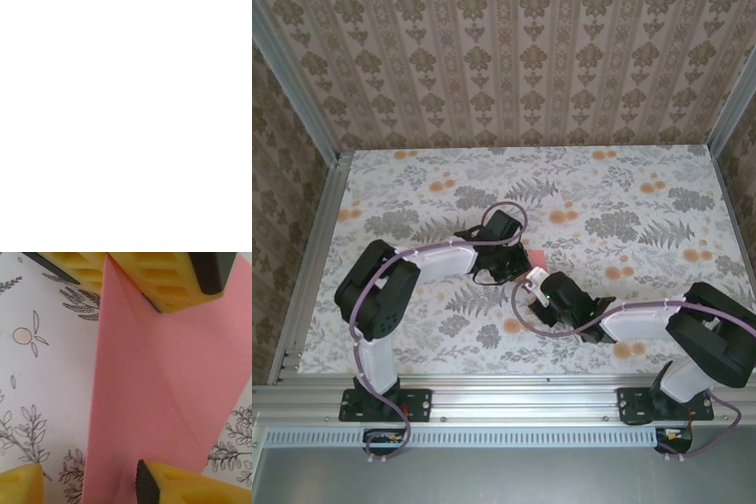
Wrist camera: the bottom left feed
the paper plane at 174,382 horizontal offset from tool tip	right 1.4 inches
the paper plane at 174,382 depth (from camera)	4.8 inches
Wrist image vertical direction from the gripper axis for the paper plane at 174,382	up
